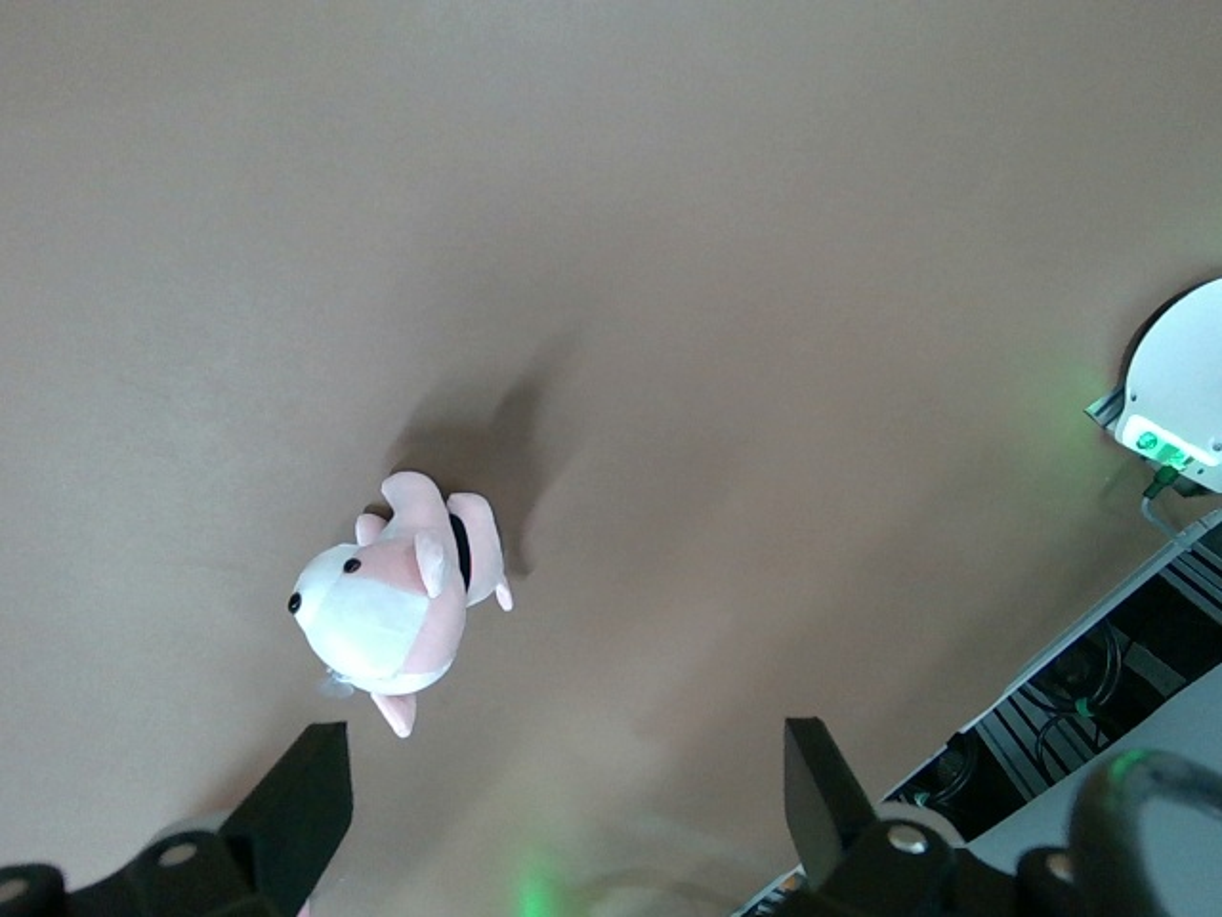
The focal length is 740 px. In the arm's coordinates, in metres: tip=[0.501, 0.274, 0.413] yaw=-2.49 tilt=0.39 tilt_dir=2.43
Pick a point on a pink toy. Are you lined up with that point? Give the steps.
Pink toy: pixel (379, 602)
Spot straight below the gripper: (544, 270)
Offset right in the picture ≈ -0.113 m
Offset up in the picture ≈ -0.166 m
Picture right, in the arm's axes = (cos(yaw), sin(yaw)) = (cos(-2.49), sin(-2.49)) = (-0.795, -0.606)
Picture up, in the arm's axes = (-sin(yaw), cos(yaw)) = (0.606, -0.795)
Move = offset right × picture right + offset up × picture up = -0.113 × (-0.795, -0.606) + (-0.166) × (0.606, -0.795) = (-0.011, 0.200) m
Goal = tip + move = (0.501, 0.274) + (-0.011, 0.200) = (0.490, 0.474) m
Length of the move = √((-0.011)² + 0.200²) = 0.200 m
Lined up (within 0.02 m)? 0.200 ≥ 0.02, so no
